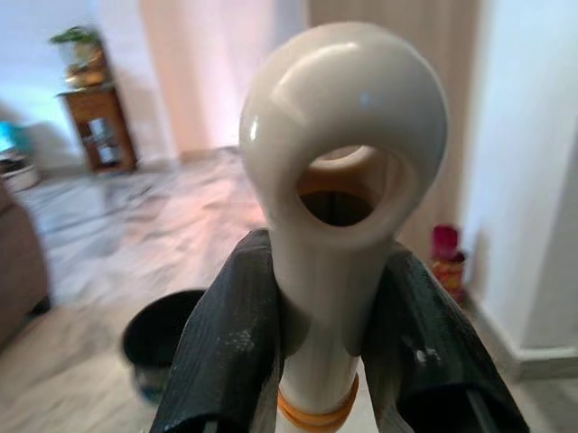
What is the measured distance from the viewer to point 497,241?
0.946m

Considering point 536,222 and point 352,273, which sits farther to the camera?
point 536,222

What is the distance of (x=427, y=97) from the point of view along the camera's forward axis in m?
0.061

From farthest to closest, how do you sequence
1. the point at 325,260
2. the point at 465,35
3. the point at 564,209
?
1. the point at 465,35
2. the point at 564,209
3. the point at 325,260

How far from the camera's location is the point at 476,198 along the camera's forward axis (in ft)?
3.401

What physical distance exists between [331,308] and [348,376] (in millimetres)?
33

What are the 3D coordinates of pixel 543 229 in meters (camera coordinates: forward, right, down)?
(0.801, 0.545, 0.036)

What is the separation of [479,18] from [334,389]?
1.086 metres

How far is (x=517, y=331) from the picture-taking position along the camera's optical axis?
89.5 cm

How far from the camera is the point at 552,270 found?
806mm

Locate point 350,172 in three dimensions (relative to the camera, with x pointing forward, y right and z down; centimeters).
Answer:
(6.5, 1.0, -0.7)

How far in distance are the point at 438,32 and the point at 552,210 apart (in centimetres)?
51.5

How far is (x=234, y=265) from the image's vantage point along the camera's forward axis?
0.238ft

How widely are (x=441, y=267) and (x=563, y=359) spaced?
34.0 centimetres

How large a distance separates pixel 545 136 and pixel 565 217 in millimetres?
177

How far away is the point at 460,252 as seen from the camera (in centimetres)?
103.8

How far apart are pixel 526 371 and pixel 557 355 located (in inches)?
3.07

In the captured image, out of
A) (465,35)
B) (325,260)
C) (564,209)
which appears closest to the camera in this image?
(325,260)

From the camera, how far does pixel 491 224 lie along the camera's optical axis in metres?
0.963

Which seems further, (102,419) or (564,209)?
(102,419)

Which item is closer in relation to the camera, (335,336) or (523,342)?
(335,336)

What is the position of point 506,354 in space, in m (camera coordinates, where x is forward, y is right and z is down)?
(0.927, 0.539, 0.356)

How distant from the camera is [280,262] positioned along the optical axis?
0.064 m
